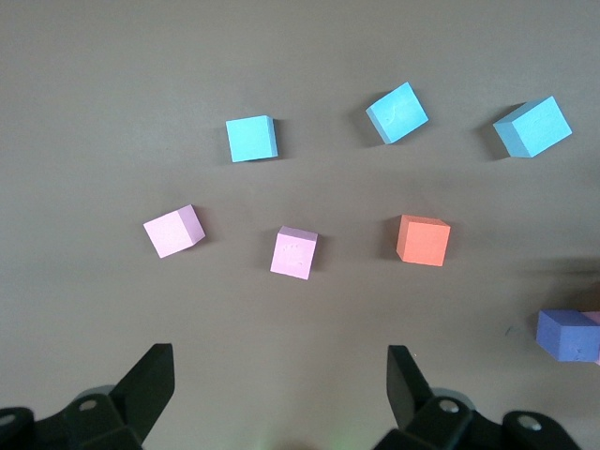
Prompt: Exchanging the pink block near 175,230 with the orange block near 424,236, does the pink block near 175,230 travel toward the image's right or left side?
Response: right

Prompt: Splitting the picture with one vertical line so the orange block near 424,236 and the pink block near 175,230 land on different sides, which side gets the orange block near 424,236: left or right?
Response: right

